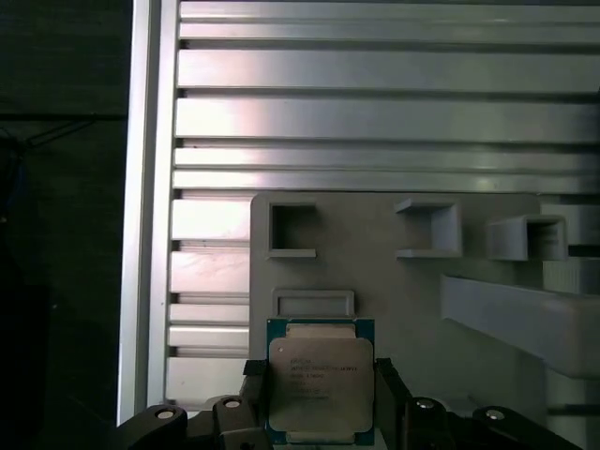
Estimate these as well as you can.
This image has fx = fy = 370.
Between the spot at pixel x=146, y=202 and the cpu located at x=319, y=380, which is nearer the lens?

the cpu located at x=319, y=380

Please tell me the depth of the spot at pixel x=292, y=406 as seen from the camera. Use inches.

6.0 inches

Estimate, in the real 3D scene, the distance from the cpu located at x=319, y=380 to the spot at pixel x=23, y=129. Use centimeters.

129.2 centimeters

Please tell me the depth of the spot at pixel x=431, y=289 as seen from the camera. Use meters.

0.274 meters

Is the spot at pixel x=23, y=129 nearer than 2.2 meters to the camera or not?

yes

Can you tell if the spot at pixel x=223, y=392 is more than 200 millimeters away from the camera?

yes

